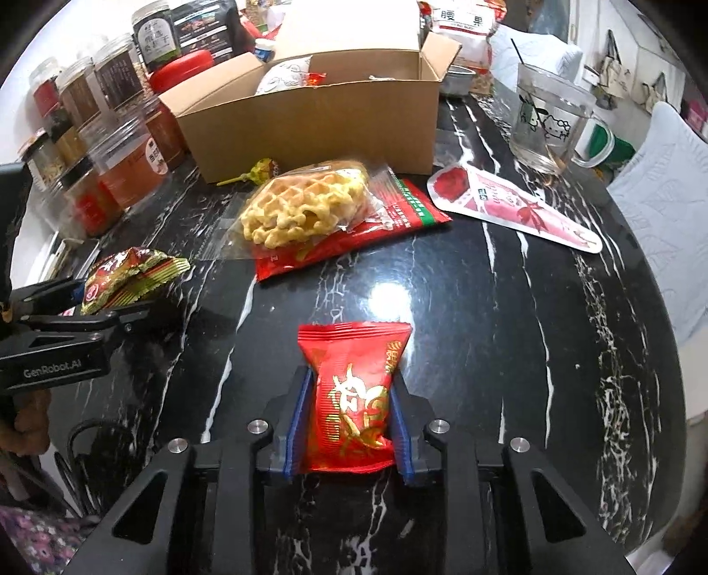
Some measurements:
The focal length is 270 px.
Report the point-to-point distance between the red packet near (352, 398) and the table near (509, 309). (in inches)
The red packet near (352, 398) and the table near (509, 309) are 4.3 inches apart.
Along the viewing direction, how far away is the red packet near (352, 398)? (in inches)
From where the picture was taken, the red packet near (352, 398) is about 3.8 inches away.
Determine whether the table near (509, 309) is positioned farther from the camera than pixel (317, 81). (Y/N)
N
